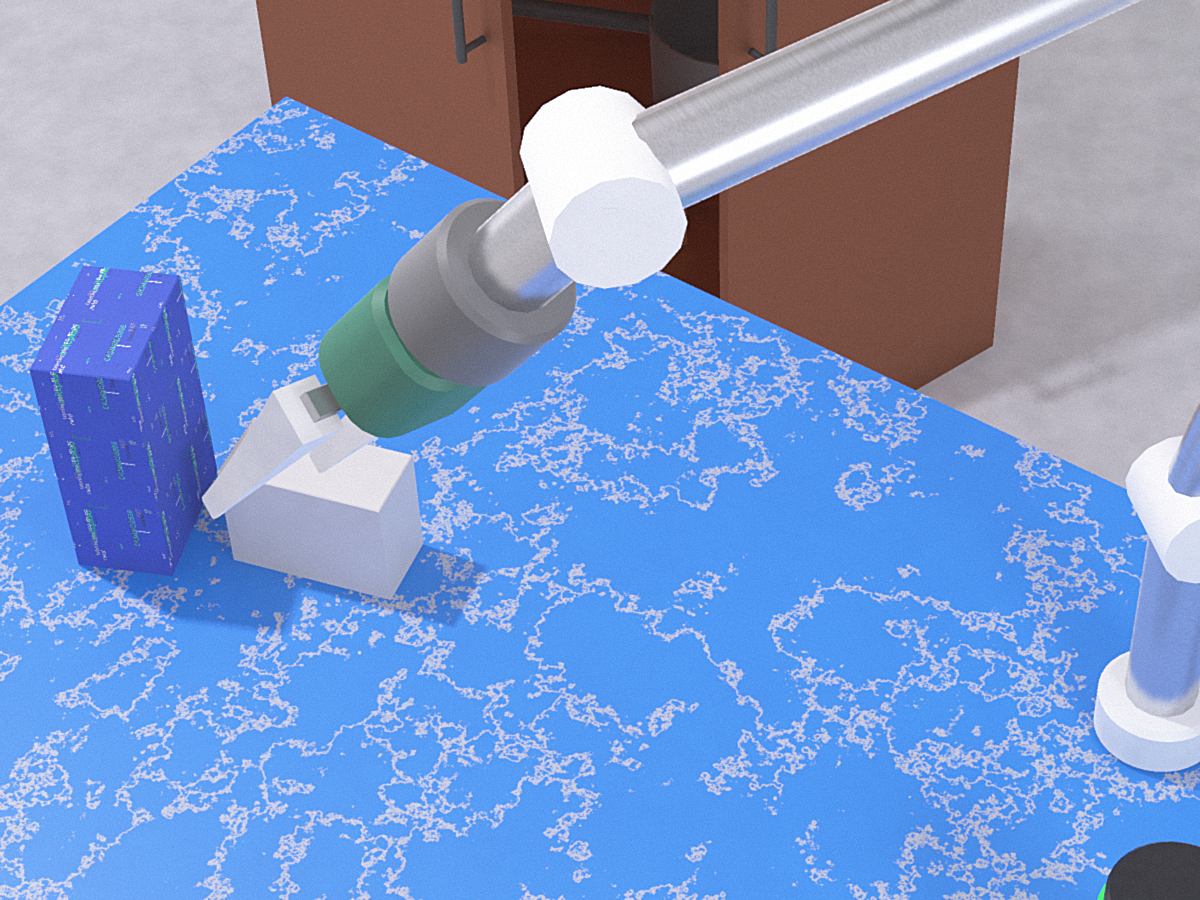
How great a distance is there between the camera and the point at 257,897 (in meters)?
1.482

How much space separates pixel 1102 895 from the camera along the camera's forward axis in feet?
4.303

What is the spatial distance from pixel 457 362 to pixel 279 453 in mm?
111

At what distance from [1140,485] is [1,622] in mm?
705

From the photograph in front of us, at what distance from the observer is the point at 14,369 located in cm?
180.7

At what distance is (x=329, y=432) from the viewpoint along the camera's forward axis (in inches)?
44.95

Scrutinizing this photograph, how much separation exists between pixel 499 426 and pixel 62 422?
1.006 feet

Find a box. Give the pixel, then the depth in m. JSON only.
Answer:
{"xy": [333, 521], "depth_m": 1.607}

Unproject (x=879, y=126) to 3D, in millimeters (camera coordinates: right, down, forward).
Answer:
(291, -337, 2745)

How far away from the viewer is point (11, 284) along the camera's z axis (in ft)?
10.732

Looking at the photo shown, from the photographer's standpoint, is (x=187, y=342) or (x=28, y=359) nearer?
(x=187, y=342)

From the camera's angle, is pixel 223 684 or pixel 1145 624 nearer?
pixel 1145 624

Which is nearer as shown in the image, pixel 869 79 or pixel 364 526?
pixel 869 79

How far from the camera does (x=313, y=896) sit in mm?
1481

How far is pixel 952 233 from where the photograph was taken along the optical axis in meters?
2.938

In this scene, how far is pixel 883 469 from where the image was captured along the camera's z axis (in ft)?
5.603

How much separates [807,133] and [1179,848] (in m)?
0.469

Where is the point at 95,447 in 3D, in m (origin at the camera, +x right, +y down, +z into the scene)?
(-0.305, -0.002, 1.590)
